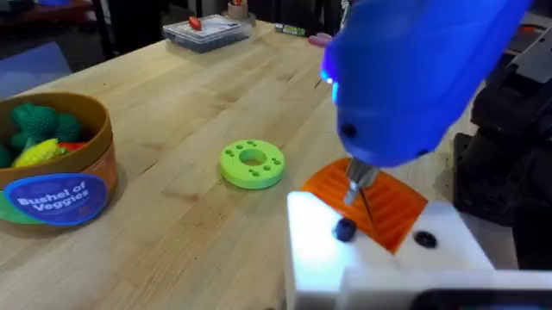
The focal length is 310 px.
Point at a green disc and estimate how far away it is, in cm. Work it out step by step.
Pixel: (252, 159)
Edge pixels: (220, 164), (284, 164)
Size in pixels = 284 − 220 = 64 px
True size ≈ 8.4 cm
Distance from the camera = focal length × true size / size in pixels = 310 × 8.4 / 64 = 40.7 cm
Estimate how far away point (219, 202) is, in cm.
38.1
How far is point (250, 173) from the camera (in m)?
0.40
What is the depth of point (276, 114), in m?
0.56
